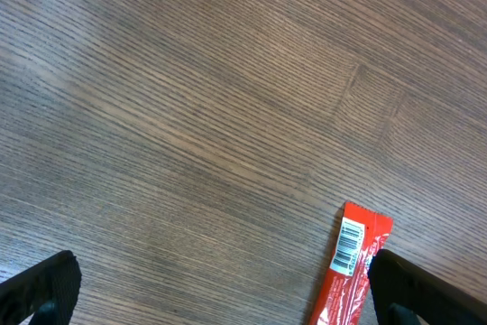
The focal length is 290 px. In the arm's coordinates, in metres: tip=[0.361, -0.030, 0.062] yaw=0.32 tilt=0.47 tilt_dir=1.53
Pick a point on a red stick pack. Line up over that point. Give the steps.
Red stick pack: at (366, 226)
Where the gripper would land: (202, 219)
Gap right in the picture ≈ 0.102 m
Gap up in the picture ≈ -0.006 m
Picture right, in the arm's axes = (cos(yaw), sin(yaw)) = (cos(0.32), sin(0.32)) = (0.949, 0.315)
Picture up, in the arm's axes = (-sin(yaw), cos(yaw)) = (-0.315, 0.949)
Move = gap right × picture right + gap up × picture up = 0.102 × (0.949, 0.315) + (-0.006) × (-0.315, 0.949) = (0.099, 0.026) m
New position = tip + move = (0.361, -0.030) + (0.099, 0.026) = (0.460, -0.004) m
Length of the move = √(0.099² + 0.026²) = 0.102 m
Already lined up (within 0.02 m)? 0.102 ≥ 0.02, so no
